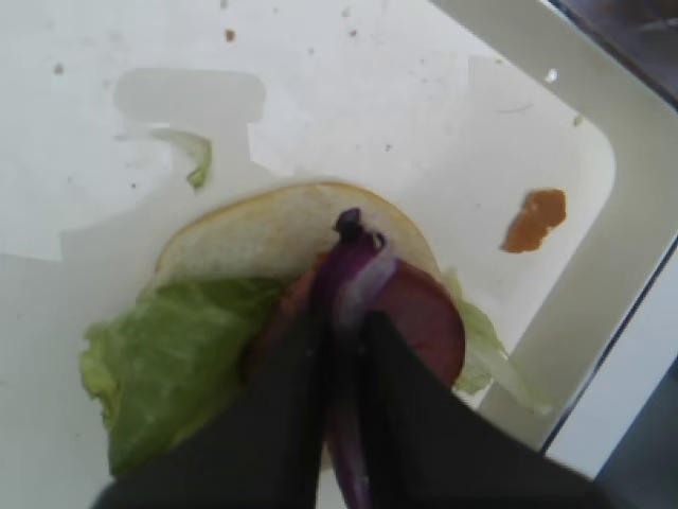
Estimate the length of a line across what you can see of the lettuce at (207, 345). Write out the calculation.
Actual size ≈ 4.7 cm
Endpoints: (102, 403), (274, 309)
Size in the image = √((274 − 102)² + (403 − 309)²) = 196 px
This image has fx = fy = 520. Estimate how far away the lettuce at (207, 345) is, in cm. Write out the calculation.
Distance from the camera = focal length × actual size ÷ size in the image = 520 × 4.7 ÷ 196 = 12.5 cm
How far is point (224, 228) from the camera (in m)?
0.137
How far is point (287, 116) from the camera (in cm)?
14.7
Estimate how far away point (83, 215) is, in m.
0.140
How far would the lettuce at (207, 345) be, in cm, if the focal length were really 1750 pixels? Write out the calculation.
Distance from the camera = focal length × actual size ÷ size in the image = 1750 × 4.7 ÷ 196 = 42.0 cm
